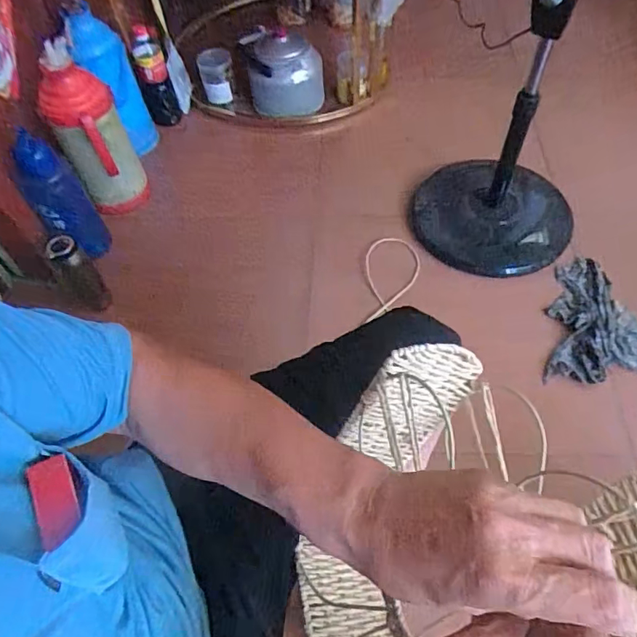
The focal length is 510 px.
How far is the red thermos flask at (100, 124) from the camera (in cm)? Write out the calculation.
Opposite edges: (44, 42), (142, 202)
Real size ≈ 42.9 cm
Size in the image = sqrt((142 - 44)^2 + (202 - 42)^2) = 188 px
Depth = focal length * real size / size in the image = 510 * 42.9 / 188 = 116.4 cm
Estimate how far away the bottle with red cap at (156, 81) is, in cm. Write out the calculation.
Opposite edges: (137, 24), (169, 126)
Real size ≈ 28.8 cm
Size in the image = sqrt((169 - 137)^2 + (126 - 24)^2) = 107 px
Depth = focal length * real size / size in the image = 510 * 28.8 / 107 = 137.3 cm
